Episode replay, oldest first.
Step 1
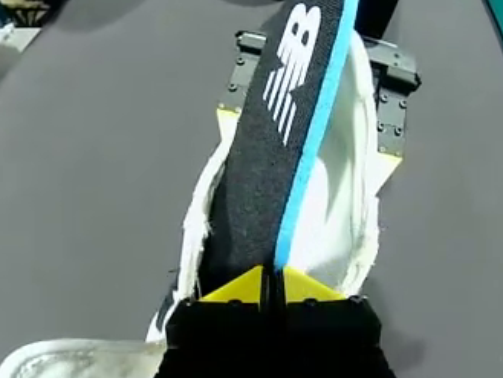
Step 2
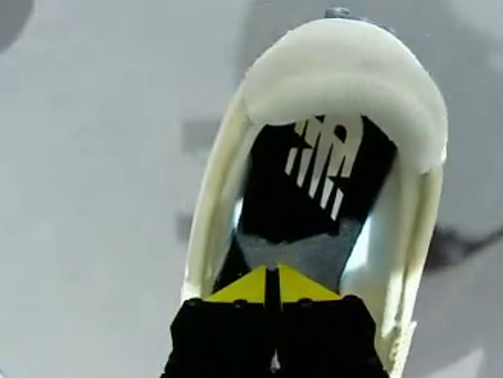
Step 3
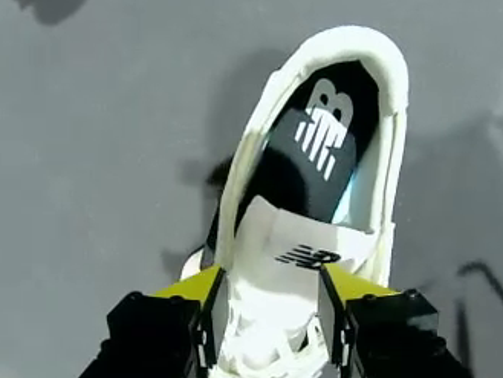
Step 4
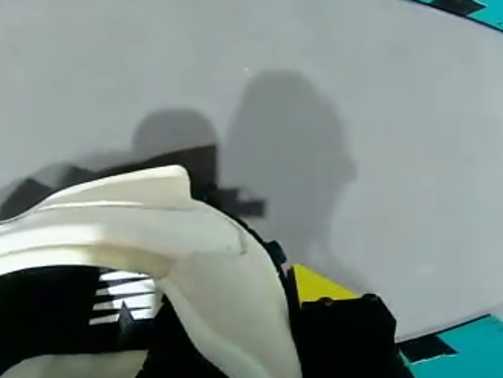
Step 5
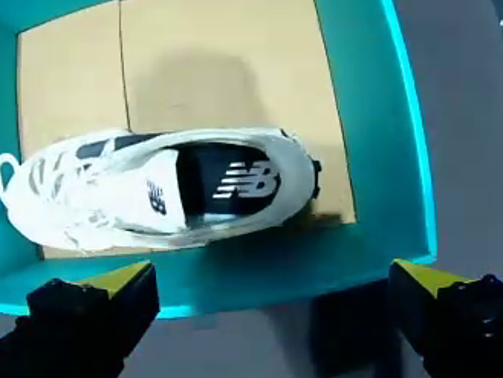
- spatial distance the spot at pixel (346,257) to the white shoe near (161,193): 134 millimeters
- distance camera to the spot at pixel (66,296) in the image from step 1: 207 millimeters
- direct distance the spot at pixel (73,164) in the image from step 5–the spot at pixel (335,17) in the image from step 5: 254 millimeters
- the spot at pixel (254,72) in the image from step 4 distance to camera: 270 millimeters
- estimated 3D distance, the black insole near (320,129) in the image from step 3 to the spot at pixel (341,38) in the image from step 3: 84 millimeters
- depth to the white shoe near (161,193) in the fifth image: 202 millimeters
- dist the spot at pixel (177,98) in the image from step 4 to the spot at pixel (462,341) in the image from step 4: 416 millimeters
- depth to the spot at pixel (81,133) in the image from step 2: 195 millimeters
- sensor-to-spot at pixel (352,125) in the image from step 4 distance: 287 millimeters
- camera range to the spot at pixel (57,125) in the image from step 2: 197 millimeters
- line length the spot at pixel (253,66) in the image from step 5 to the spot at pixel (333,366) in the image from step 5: 348 millimeters
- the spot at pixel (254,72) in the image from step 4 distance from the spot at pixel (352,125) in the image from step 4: 103 millimeters
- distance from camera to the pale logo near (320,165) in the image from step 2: 137 millimeters
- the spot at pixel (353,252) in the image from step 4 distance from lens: 305 millimeters
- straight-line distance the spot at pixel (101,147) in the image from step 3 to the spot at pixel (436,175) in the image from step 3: 269 millimeters
